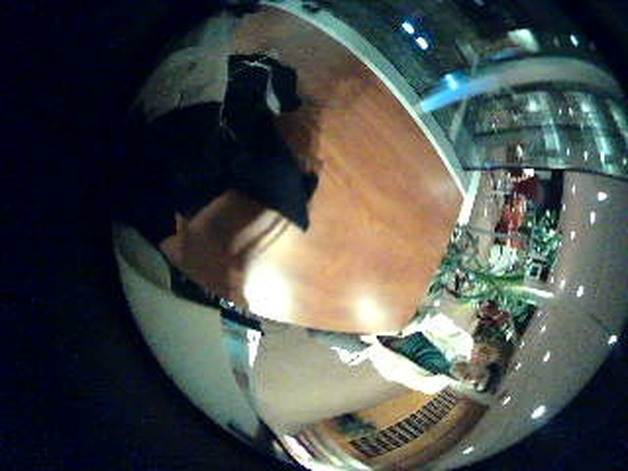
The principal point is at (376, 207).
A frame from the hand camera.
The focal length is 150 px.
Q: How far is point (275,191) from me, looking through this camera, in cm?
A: 20.4
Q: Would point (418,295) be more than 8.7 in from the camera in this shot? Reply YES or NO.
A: YES.
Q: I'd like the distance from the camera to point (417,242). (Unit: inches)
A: 17.1
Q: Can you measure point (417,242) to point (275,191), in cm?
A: 38.8
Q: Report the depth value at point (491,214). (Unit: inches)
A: 125.9
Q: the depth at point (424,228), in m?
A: 0.450
